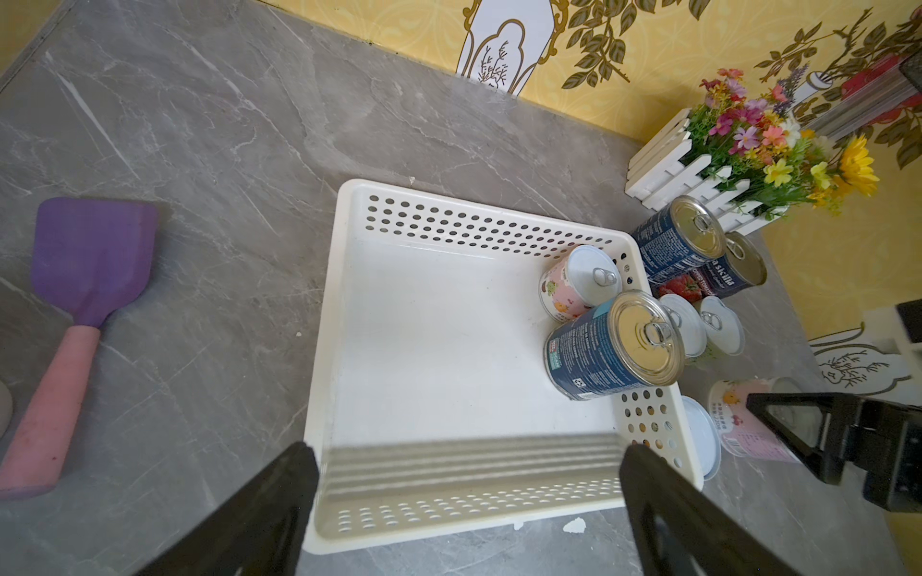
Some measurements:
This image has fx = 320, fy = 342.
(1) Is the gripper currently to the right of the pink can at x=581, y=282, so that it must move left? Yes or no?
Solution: no
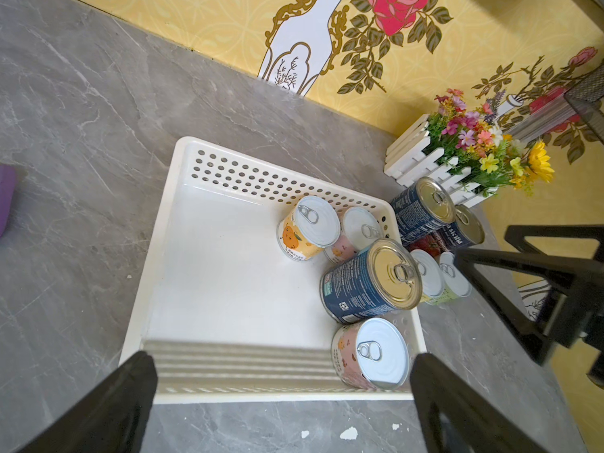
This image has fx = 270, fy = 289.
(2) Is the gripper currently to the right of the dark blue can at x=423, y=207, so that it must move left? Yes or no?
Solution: no
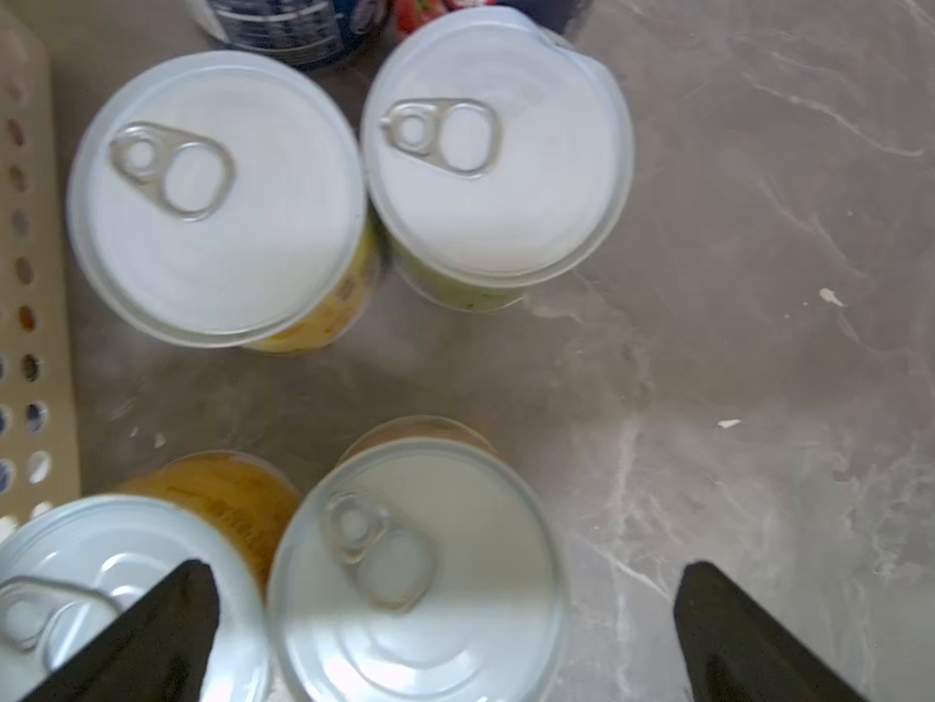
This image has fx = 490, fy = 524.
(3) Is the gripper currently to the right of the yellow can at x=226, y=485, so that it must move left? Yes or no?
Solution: yes
